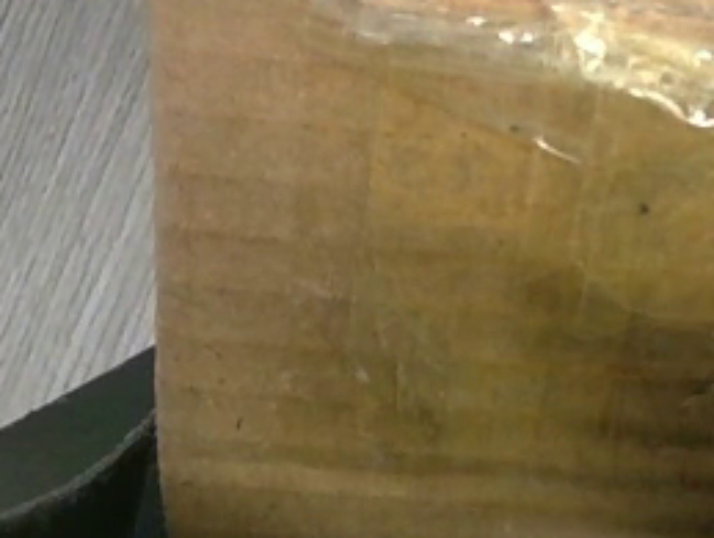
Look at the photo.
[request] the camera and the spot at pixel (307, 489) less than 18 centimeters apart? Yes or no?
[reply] yes
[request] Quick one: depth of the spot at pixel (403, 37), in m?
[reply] approximately 0.064 meters
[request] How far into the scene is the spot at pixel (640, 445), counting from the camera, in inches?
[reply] approximately 3.0 inches
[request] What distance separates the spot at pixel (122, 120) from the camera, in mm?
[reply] approximately 250 millimeters
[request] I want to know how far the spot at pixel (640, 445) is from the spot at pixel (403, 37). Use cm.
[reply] approximately 3.3 centimeters
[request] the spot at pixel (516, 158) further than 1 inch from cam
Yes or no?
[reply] yes
